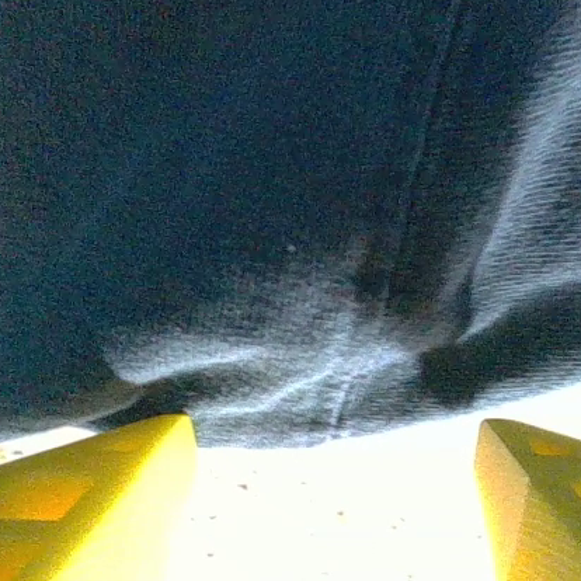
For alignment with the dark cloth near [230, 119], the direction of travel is left.
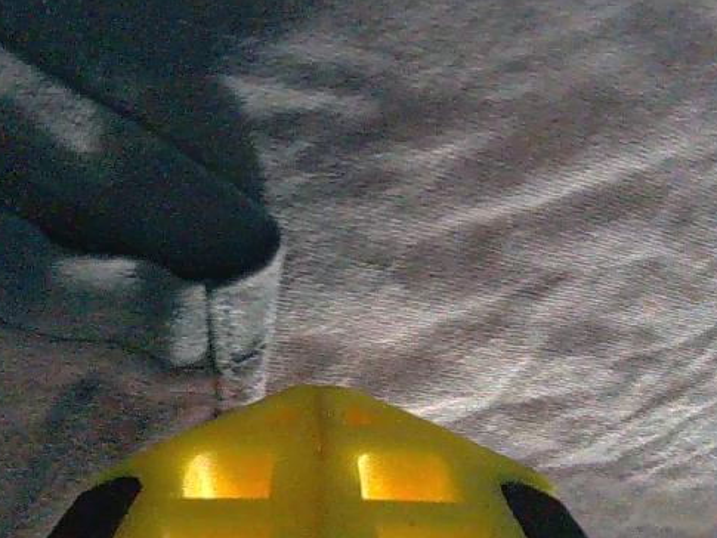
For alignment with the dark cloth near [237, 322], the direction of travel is left.
